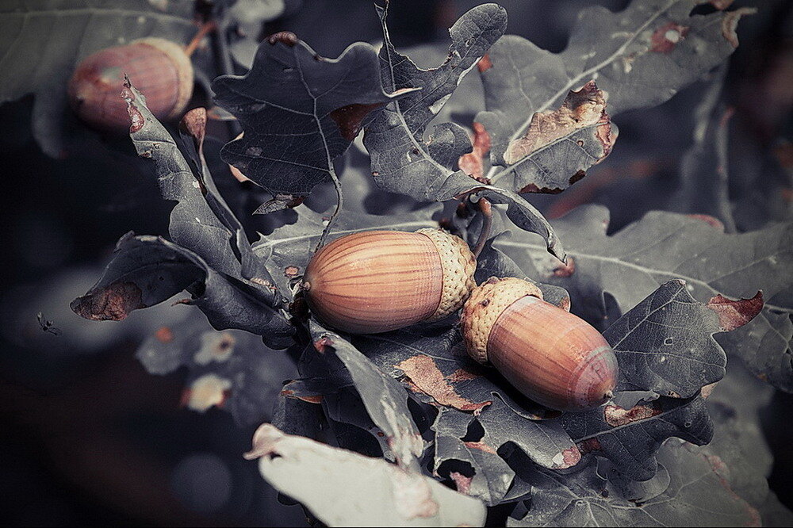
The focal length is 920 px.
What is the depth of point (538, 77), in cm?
20.7
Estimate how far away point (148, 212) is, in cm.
24.3
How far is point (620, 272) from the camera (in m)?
0.203
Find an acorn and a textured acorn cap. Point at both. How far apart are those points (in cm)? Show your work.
Acorn: pixel (389, 279), depth ≈ 15.8 cm
Textured acorn cap: pixel (452, 270), depth ≈ 16.7 cm
Difference in the image plane ≈ 1.1 cm
Depth difference = 16.7 - 15.8 = 0.9 cm
Distance = sqrt(difference in the image plane^2 + depth difference^2) = sqrt(1.1^2 + 0.9^2) = 1.4 cm
